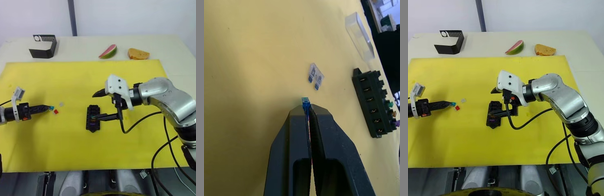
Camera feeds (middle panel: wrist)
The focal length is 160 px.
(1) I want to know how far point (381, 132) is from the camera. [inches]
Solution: 9.5 in
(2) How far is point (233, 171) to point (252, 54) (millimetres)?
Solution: 63 mm
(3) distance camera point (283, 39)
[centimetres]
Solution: 12.0 cm
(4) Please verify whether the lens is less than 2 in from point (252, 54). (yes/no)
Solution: no
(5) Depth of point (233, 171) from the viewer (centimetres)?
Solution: 6.9 cm
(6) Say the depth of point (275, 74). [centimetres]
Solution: 10.4 cm
